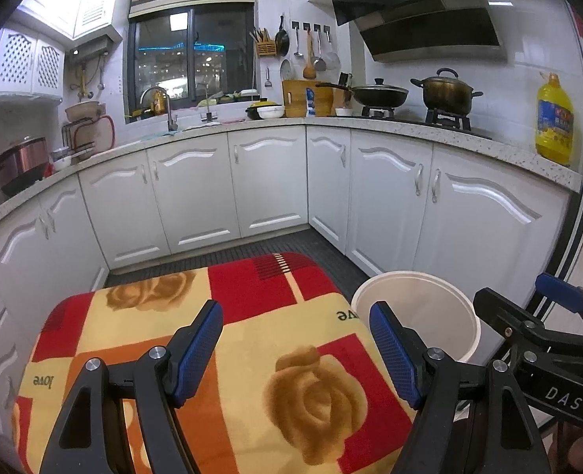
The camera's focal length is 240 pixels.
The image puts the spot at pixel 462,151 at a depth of 20.2 inches.
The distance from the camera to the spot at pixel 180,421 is 7.1 inches.
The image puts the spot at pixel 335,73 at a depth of 58.1 inches.
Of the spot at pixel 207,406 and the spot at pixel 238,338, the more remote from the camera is the spot at pixel 238,338.
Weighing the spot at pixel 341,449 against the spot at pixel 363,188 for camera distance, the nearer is the spot at pixel 341,449.
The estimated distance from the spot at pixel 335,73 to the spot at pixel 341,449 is 76.5 inches.
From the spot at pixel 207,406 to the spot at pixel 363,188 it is 38.3 inches.
